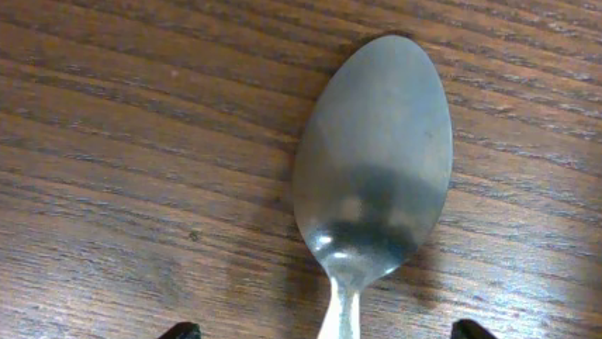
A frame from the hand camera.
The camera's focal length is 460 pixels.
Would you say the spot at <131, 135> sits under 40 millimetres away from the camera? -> No
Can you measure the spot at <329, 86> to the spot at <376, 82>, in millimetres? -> 9
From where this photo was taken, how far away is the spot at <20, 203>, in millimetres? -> 101
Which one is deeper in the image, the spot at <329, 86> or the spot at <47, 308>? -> spot at <47, 308>
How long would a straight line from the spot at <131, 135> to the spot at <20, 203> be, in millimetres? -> 30
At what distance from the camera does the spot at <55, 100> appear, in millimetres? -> 94
